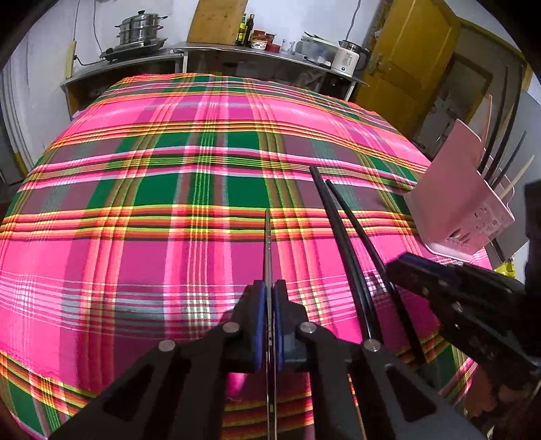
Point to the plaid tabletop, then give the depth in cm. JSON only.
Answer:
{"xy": [152, 210], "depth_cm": 14.0}

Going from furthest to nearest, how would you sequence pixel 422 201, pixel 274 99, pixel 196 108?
pixel 274 99
pixel 196 108
pixel 422 201

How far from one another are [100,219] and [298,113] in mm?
302

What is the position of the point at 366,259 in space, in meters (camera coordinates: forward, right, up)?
(0.159, 0.082, -0.022)

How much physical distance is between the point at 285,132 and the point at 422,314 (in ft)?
0.824

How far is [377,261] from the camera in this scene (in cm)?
15.7

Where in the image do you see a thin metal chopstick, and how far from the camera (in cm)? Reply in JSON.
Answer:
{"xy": [268, 237], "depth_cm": 14.8}

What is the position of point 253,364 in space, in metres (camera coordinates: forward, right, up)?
(0.067, -0.005, -0.049)

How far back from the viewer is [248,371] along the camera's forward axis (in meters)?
0.066

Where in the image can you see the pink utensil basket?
[456, 203]

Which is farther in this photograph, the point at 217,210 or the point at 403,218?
the point at 403,218

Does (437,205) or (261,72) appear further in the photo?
(261,72)

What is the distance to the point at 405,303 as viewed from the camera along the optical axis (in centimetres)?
14.2

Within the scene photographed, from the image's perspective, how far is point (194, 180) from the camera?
0.166 m

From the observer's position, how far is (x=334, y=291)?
0.137m

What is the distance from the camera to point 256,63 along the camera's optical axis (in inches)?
41.75

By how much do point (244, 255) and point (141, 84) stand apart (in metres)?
0.449

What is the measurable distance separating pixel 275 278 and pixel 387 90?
67.63 inches

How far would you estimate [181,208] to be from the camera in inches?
5.81

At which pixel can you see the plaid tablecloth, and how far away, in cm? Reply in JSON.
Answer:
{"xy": [142, 257], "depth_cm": 11.9}

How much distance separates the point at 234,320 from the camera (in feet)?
0.283
